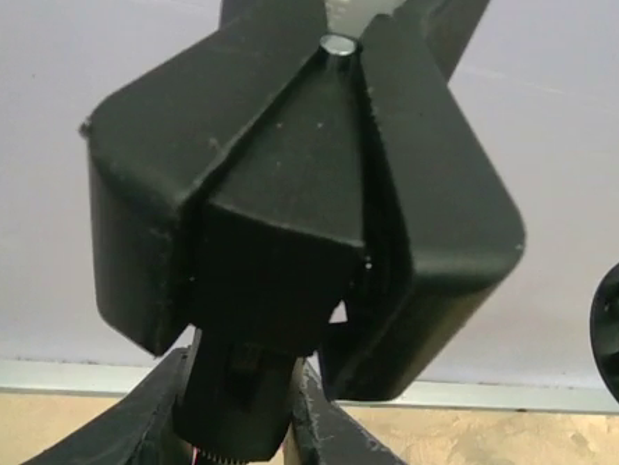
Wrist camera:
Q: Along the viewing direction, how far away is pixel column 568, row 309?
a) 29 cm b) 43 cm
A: b
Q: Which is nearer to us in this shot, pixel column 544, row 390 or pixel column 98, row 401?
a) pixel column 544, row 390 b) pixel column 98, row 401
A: b
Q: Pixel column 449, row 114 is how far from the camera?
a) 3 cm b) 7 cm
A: b
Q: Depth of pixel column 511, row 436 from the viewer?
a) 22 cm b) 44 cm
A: b
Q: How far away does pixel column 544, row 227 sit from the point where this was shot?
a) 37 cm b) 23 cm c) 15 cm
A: a
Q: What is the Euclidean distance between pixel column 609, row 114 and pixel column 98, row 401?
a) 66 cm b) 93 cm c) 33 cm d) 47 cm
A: c
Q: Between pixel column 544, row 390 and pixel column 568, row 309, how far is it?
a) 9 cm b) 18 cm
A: a
